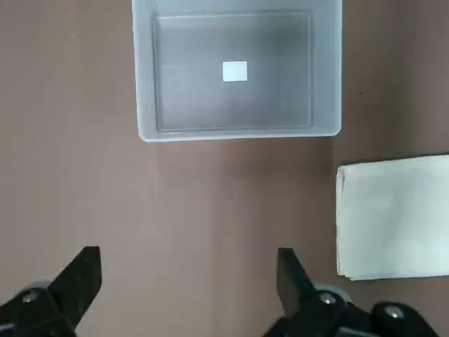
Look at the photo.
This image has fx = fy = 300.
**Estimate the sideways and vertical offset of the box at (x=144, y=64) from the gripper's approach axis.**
4.1 in left, 6.2 in up

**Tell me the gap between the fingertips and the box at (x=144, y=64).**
around 16.5 in

